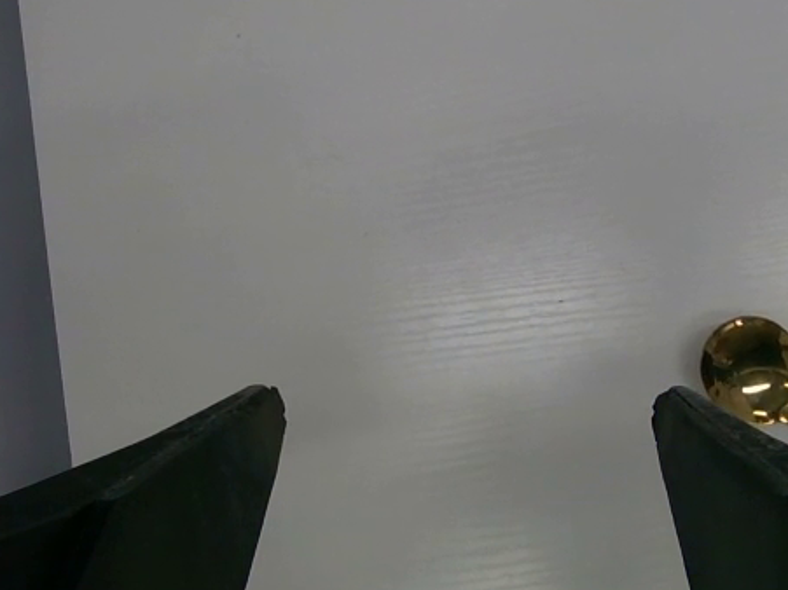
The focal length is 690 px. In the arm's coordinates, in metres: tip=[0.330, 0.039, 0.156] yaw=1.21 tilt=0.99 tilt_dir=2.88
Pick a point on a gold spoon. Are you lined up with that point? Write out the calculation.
Gold spoon: at (753, 365)
Going straight down, the gripper lands at: (529, 388)
Gap right in the image ~ 0.087 m
Gap up in the image ~ 0.008 m
Image right, in the arm's axes = (cos(yaw), sin(yaw)) = (cos(1.21), sin(1.21)) = (0.353, 0.936)
Image up, in the arm's axes = (-sin(yaw), cos(yaw)) = (-0.936, 0.353)
Move = gap right * image right + gap up * image up = 0.087 * (0.353, 0.936) + 0.008 * (-0.936, 0.353) = (0.023, 0.084) m
Goal = tip + move = (0.330, 0.039) + (0.023, 0.084) = (0.353, 0.123) m
Length of the move = sqrt(0.023**2 + 0.084**2) = 0.087 m
Lined up (within 0.02 m)? 0.087 >= 0.02, so no
